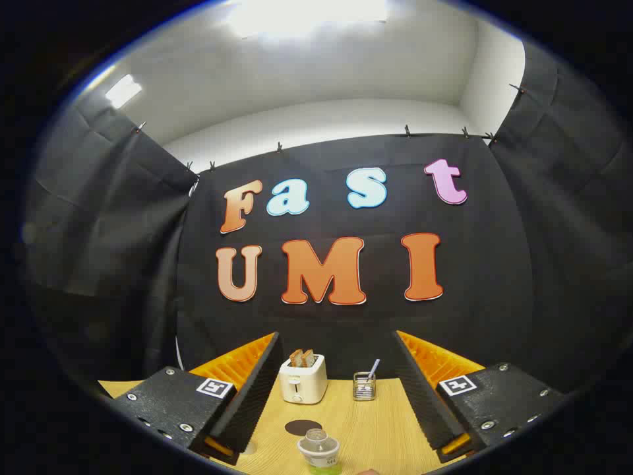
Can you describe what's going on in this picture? A gripper with black and orange jaws reaches over a light wooden table that holds a few small items, including a white kitchen appliance and a clear-topped container. Behind the table, black cloth hangs as a backdrop with large colorful letters on it, and bright lights shine from the ceiling.
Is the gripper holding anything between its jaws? No, its jaws are open and empty.
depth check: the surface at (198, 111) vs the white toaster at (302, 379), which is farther The surface at (198, 111)
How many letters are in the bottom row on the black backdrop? There are three letters in the bottom row.
